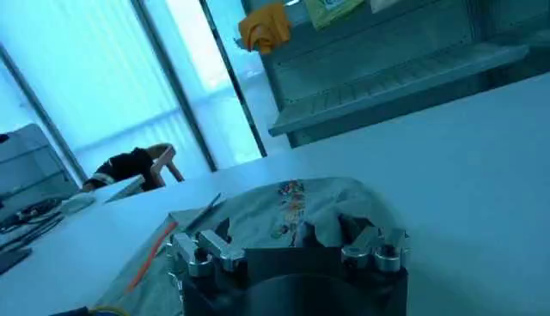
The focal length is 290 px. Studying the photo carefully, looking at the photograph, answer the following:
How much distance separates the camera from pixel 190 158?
5.182ft

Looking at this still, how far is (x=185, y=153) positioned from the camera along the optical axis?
1.57 meters
